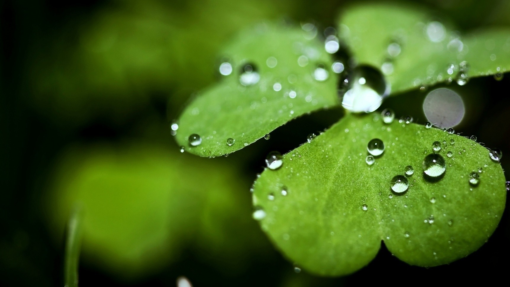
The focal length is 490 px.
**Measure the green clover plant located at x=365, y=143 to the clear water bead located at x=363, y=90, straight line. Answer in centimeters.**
0.5cm

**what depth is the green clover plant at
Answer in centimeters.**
2.8cm

